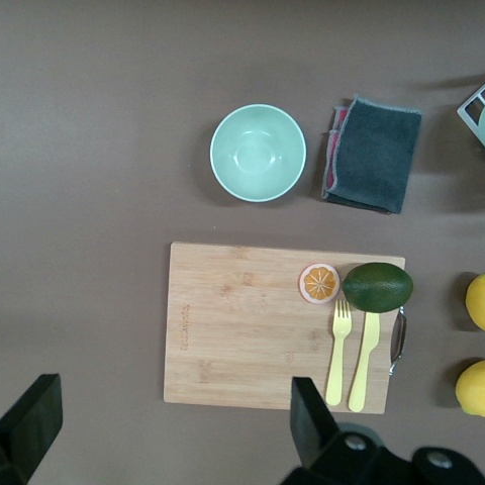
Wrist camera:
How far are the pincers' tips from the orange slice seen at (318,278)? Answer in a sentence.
The gap is 41.6 centimetres.

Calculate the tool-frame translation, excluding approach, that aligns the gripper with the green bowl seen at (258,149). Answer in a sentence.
In the gripper's own frame, pointing the fingers straight at the green bowl seen at (258,149) calls for a shift of 8.5 centimetres to the right and 14.4 centimetres up.

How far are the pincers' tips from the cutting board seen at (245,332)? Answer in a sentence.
The gap is 40.7 centimetres.

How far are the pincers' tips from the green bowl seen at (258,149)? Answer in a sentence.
The gap is 41.5 centimetres.

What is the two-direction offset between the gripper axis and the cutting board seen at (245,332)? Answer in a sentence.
Shift 7.1 centimetres to the right and 11.3 centimetres down.

